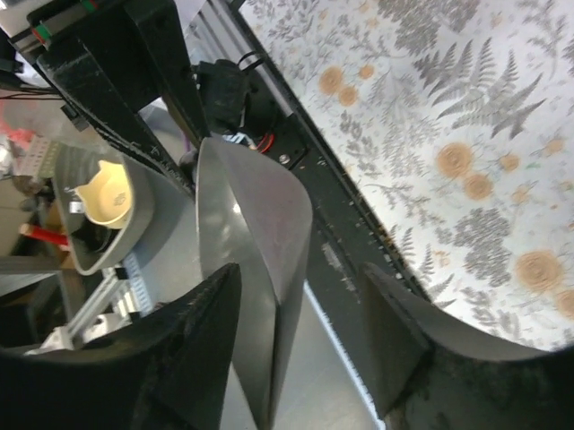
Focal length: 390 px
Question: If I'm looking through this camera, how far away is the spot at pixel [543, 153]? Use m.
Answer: 0.38 m

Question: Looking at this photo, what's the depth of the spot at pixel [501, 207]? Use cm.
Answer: 40 cm

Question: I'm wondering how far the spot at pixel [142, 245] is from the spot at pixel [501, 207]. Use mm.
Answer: 663 mm

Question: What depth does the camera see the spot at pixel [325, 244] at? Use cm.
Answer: 53 cm

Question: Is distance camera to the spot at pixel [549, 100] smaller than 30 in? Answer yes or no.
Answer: yes

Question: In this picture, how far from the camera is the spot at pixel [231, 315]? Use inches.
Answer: 5 in

